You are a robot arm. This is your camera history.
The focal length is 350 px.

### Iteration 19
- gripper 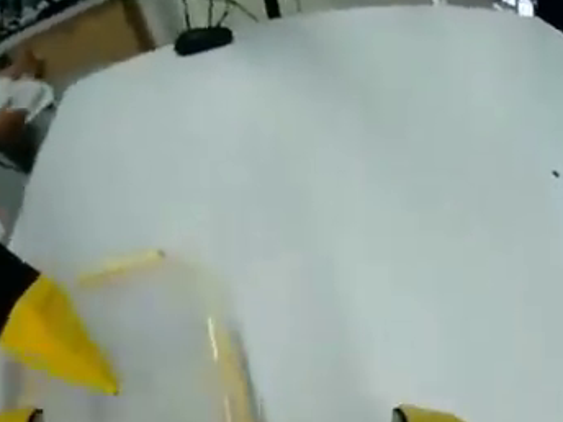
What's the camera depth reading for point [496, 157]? 309 millimeters.
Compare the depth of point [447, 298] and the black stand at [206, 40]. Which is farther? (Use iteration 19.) The black stand at [206, 40].

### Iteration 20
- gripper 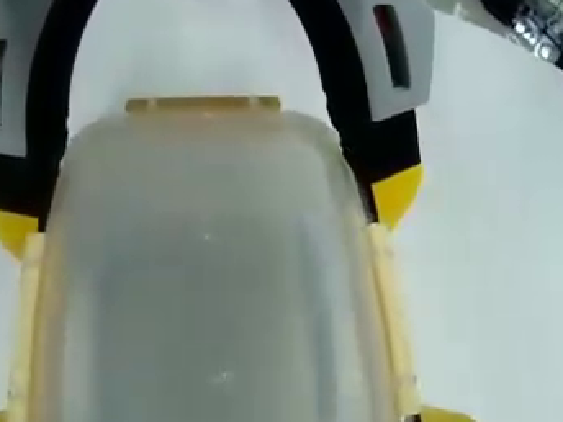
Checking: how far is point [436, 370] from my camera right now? 166 millimeters.
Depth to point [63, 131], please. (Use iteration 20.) 79 millimeters.
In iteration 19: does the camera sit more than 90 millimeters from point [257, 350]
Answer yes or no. Yes.
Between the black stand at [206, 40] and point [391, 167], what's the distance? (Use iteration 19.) 385 millimeters.
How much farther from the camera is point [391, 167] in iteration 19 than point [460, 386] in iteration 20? 143 millimeters.
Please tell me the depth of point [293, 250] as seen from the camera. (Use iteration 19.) 258 millimeters.
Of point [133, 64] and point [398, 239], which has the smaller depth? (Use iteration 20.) Point [398, 239].
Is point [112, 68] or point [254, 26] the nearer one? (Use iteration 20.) Point [112, 68].
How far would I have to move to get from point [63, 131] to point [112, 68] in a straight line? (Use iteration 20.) 212 millimeters.
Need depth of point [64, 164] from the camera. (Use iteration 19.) 368 millimeters.
